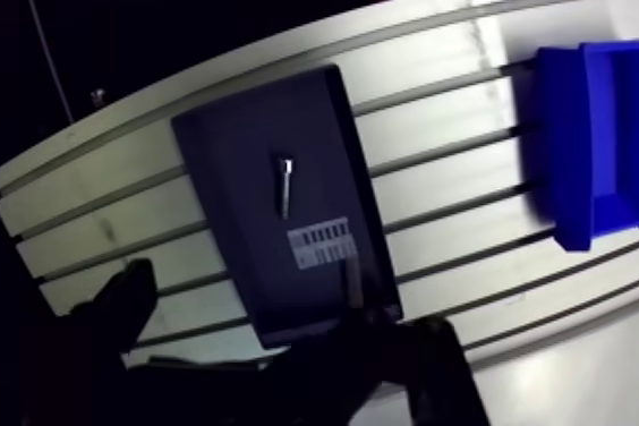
In the camera's frame, with x forward, y left, z up, what is the (x, y, z) position of the white label in mm? 353, 0, -18
